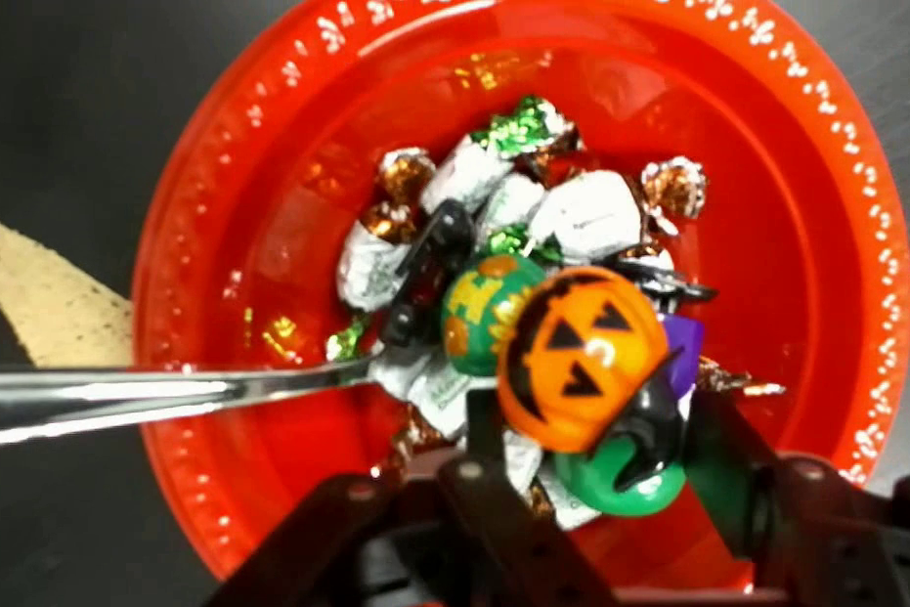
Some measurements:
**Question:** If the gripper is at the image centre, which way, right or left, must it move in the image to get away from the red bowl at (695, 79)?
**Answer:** Left.

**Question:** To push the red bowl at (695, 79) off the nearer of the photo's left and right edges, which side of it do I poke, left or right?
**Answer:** Left.

